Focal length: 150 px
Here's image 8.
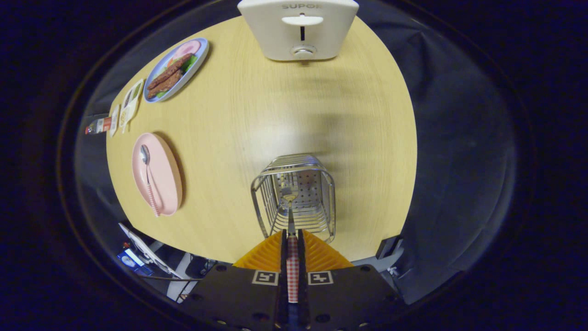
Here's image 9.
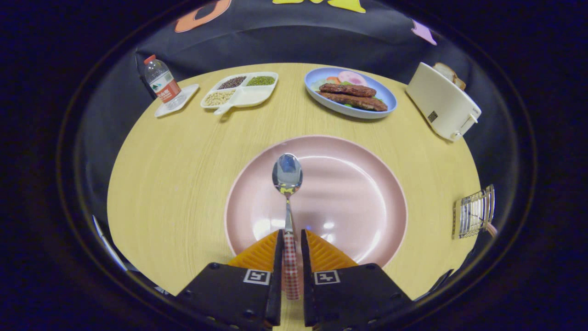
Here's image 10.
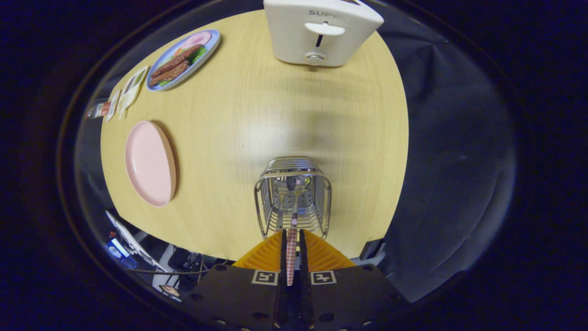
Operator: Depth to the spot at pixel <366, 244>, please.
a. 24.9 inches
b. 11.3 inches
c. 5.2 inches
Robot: b
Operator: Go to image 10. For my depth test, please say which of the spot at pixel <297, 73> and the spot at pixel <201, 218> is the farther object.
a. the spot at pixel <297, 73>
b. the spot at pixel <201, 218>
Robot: b
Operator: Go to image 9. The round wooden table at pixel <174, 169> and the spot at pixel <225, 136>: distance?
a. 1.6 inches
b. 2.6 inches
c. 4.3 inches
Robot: c
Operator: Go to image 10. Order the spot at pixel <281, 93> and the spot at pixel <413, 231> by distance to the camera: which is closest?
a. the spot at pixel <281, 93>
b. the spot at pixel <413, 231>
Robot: a
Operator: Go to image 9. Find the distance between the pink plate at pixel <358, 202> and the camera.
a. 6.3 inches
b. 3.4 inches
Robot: a
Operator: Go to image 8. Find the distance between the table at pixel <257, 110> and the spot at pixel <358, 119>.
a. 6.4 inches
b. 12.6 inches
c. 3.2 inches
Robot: a
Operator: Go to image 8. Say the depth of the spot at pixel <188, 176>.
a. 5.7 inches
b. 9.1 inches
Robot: b
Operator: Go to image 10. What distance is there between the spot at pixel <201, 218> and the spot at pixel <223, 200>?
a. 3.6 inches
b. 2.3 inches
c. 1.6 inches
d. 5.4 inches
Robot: a
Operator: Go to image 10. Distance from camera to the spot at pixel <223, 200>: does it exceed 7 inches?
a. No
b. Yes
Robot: b
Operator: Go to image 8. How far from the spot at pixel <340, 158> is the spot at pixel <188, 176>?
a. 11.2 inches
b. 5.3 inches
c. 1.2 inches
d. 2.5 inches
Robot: a
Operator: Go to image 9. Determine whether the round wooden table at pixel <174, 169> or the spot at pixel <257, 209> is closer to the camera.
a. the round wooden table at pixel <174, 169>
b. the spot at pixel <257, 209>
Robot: b
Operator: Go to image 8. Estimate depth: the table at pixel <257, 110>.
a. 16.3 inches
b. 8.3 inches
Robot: b
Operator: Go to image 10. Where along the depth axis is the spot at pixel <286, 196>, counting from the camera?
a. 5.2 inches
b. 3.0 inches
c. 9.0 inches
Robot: c
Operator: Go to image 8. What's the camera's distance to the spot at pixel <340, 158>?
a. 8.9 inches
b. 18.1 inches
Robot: a
